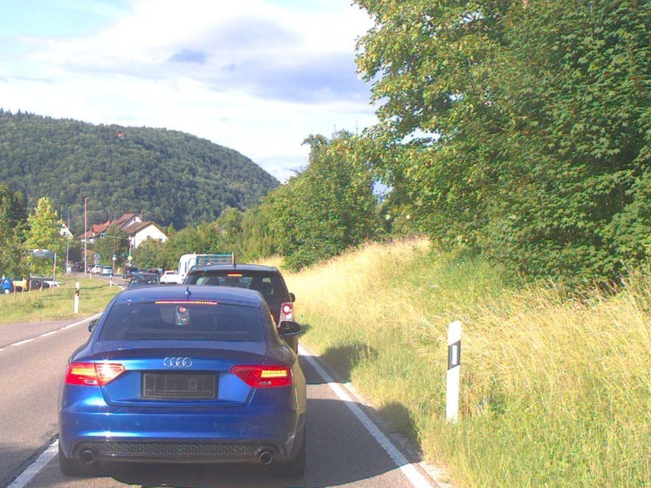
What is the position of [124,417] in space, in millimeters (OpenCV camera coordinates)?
(-1328, 1095, 6384)

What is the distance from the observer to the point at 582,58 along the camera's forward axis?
670 inches

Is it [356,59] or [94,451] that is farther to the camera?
[356,59]

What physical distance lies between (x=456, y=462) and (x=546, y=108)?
11.1 meters

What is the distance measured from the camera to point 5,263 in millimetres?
57160

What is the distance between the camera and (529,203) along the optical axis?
17.6 meters

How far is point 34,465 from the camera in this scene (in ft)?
24.3

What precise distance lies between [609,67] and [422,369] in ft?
21.8

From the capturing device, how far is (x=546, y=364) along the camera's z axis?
11205 mm

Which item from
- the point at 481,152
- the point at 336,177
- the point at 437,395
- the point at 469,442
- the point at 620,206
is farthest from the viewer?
the point at 336,177

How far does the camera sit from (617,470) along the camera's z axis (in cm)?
679

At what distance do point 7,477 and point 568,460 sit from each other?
13.3 ft

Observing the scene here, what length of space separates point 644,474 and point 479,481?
3.74 feet

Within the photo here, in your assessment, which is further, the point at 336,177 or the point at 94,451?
the point at 336,177

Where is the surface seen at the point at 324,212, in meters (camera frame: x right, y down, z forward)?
(-0.08, -1.72, 57.40)

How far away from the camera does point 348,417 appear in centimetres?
1053

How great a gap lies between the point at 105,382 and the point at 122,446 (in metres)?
0.44

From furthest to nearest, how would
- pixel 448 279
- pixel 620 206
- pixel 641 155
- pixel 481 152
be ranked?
1. pixel 448 279
2. pixel 481 152
3. pixel 620 206
4. pixel 641 155

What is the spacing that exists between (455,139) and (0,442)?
1721cm

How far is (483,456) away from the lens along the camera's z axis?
7589 mm

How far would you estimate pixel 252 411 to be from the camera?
6.47 meters

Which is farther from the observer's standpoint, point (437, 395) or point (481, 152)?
point (481, 152)

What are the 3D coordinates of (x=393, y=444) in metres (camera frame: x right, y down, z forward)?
(0.61, 1.73, 8.84)
